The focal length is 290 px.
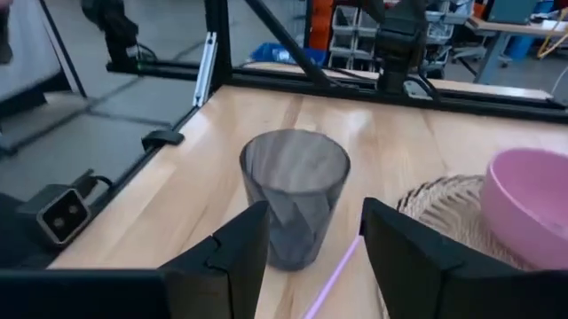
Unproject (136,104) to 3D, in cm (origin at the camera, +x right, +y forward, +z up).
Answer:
(-120.0, 229.9, 46.0)

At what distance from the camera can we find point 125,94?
2.426m

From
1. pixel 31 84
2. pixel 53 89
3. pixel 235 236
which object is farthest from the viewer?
pixel 53 89

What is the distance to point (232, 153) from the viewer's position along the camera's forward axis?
0.430 metres

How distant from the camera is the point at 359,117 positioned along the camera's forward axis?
0.538 m

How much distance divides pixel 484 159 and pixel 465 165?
43 mm

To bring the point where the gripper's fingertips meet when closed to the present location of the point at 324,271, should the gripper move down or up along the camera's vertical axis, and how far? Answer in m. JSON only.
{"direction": "down", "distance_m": 0.089}

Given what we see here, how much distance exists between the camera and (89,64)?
115.77 inches

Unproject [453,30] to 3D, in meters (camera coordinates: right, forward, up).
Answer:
(1.090, 1.853, 0.852)

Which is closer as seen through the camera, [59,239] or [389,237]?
[389,237]

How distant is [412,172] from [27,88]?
102.48 inches

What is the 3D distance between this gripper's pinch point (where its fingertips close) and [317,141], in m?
0.161

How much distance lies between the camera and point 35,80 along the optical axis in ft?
6.689

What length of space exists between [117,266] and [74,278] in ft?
0.943

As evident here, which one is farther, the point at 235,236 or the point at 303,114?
the point at 303,114

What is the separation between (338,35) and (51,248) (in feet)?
6.967

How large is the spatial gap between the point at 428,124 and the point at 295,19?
2329 mm

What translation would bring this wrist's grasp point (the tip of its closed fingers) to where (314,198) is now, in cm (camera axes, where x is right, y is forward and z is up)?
(1.0, 9.9, -0.9)

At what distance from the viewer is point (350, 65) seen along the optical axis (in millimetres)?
2104

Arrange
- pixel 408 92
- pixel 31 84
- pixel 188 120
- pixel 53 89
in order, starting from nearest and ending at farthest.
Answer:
1. pixel 188 120
2. pixel 408 92
3. pixel 31 84
4. pixel 53 89

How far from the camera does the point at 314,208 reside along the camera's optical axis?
216 millimetres

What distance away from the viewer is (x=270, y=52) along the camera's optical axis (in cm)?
236.1

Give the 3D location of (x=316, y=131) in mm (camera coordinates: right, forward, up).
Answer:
(53, 492, 51)

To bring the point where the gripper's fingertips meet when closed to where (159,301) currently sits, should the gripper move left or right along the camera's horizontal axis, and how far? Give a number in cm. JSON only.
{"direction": "left", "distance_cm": 2.6}

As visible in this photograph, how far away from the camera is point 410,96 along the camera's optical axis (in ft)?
1.893

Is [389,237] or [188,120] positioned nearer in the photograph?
[389,237]

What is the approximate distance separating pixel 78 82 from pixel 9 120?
2.069ft
